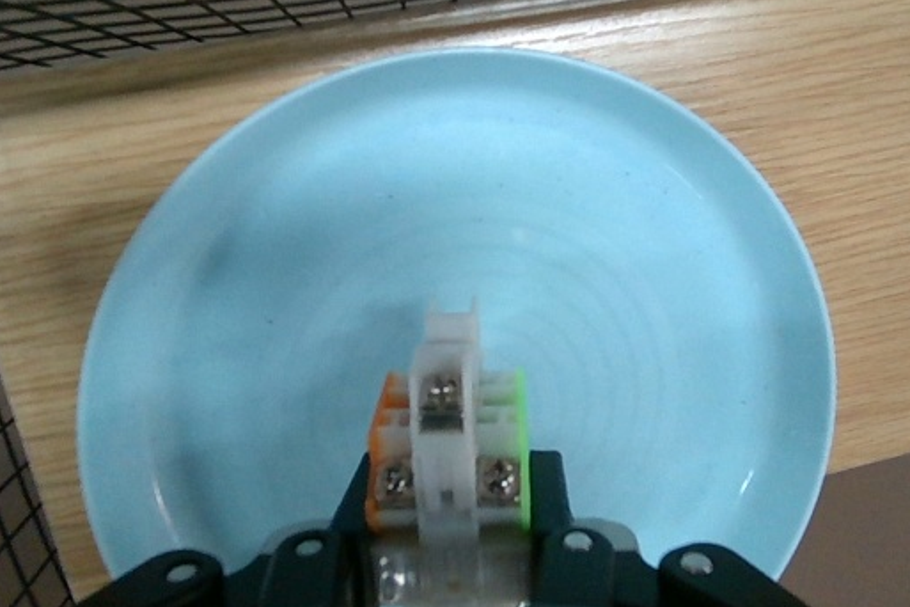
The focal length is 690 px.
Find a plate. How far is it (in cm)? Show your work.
Location: (288, 331)
Edge pixels: (98, 310), (827, 312)
Size in the image = √((827 − 98)² + (312 − 310)²) = 729 px
Physical size ≈ 17.7 cm
Distance from the camera = focal length × physical size ÷ size in the image = 690 × 17.7 ÷ 729 = 16.8 cm
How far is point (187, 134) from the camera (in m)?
0.17
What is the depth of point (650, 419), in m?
0.19
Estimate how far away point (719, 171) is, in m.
0.17
